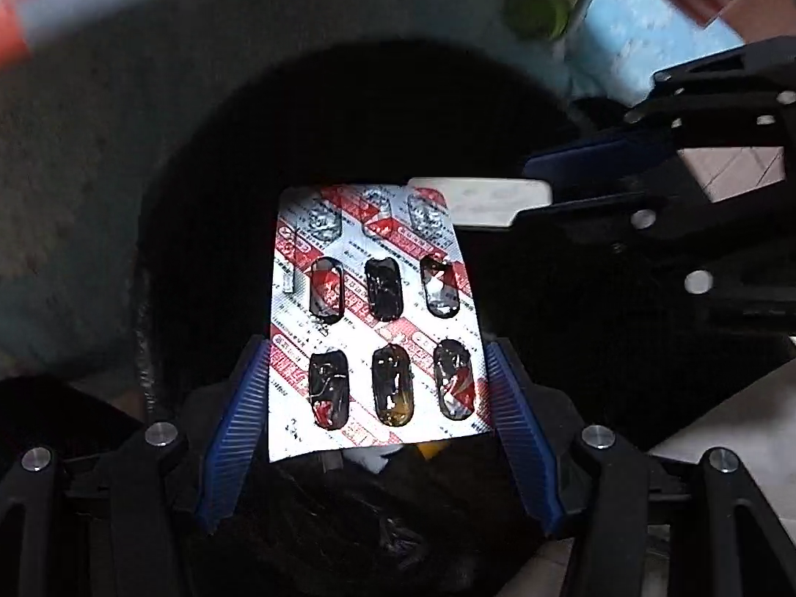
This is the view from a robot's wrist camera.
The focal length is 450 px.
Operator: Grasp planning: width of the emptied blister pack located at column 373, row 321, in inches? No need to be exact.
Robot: 2
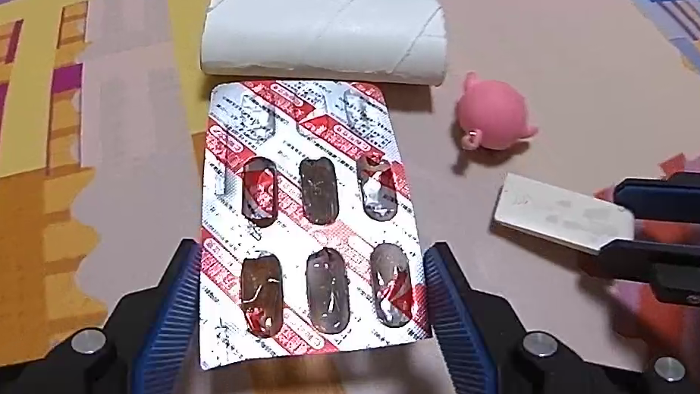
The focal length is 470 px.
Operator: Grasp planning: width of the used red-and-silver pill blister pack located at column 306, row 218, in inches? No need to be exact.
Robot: 2
